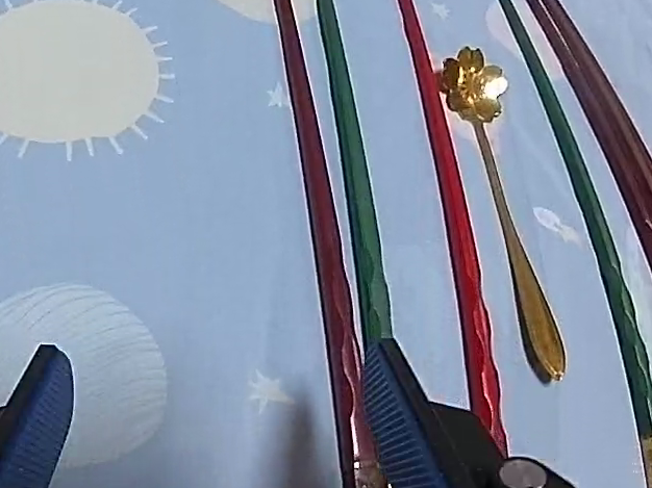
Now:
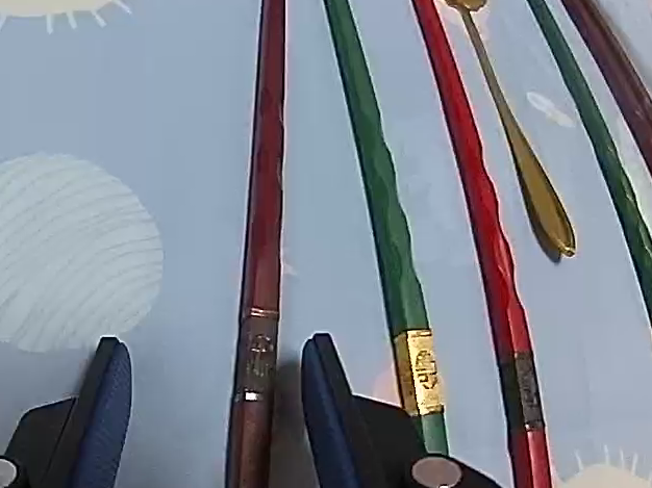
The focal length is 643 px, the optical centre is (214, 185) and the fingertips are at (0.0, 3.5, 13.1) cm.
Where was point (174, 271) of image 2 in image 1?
[178, 398]
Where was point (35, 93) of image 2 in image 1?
[56, 222]
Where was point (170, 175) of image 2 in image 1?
[179, 308]
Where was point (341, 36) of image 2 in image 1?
[349, 160]
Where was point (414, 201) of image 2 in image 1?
[408, 332]
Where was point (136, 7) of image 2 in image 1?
[154, 134]
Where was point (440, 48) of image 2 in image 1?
[447, 166]
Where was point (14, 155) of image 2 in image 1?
[36, 284]
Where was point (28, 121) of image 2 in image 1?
[49, 250]
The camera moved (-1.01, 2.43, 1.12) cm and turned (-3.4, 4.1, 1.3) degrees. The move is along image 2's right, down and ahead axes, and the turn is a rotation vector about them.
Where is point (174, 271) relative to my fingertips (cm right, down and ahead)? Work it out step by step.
Same point in image 1: (178, 398)
Lens distortion: too large to triangulate
Depth by eye ≈ 13.8 cm
Right of the camera = (x - centre x) · depth / focal length = (174 - 214) · 13.8 / 643 = -0.9 cm
Down from the camera = (y - centre y) · depth / focal length = (271 - 185) · 13.8 / 643 = 1.8 cm
From the fingertips = (right, down, depth) - fingertips = (-0.9, 1.8, 13.8) - (0.0, 3.5, 13.1) = (-0.9, -1.7, 0.7) cm
Between the fingers? maybe
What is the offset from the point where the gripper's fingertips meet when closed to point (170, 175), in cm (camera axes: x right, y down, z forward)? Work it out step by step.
Same point in image 1: (179, 308)
Lens distortion: small
With the camera's turn undone = (179, 308) rotated by (3.4, -4.1, -1.3) degrees = (136, 271)
Shift in y = 271 - 175 = 96 px
Pixels from centre = 271 - 185 = 86 px
Depth = (focal length · move down - pixels from centre · move ahead) / shift = (643 · 2.43 - 86 · 1.12) / 96 = (1562.49 - 96.32) / 96 = 1466.17 / 96 = 15.3 cm
Right of the camera = (x - centre x) · depth / focal length = (170 - 214) · 15.3 / 643 = -1.0 cm
Down from the camera = (y - centre y) · depth / focal length = (175 - 185) · 15.3 / 643 = -0.2 cm
From the fingertips = (right, down, depth) - fingertips = (-1.0, -0.2, 15.3) - (0.0, 3.5, 13.1) = (-1.0, -3.7, 2.2) cm
Between the fingers? no
